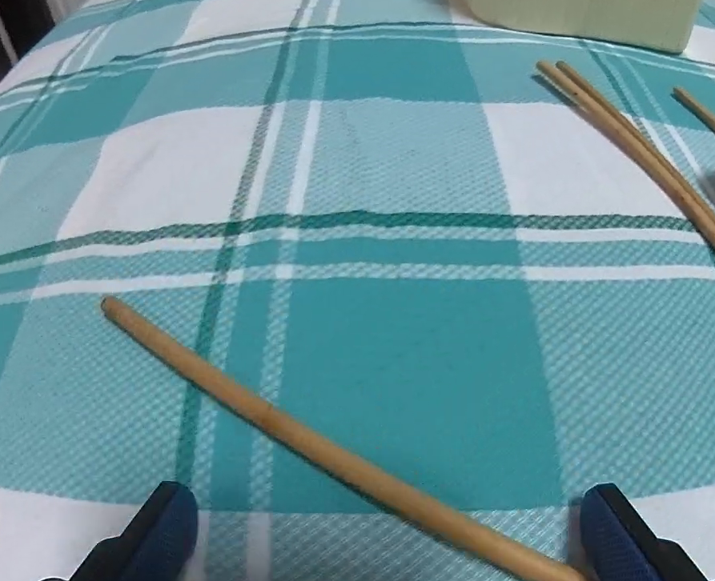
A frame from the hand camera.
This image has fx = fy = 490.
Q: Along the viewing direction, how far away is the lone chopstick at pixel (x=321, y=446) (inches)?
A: 4.5 in
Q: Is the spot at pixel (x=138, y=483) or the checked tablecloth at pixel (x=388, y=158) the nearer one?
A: The spot at pixel (x=138, y=483)
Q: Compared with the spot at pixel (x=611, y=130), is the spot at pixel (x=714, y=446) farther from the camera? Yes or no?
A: No
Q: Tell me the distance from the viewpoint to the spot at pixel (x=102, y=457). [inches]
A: 4.6 in
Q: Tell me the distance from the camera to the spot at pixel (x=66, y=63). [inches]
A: 11.3 in
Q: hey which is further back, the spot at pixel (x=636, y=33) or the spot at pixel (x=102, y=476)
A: The spot at pixel (x=636, y=33)
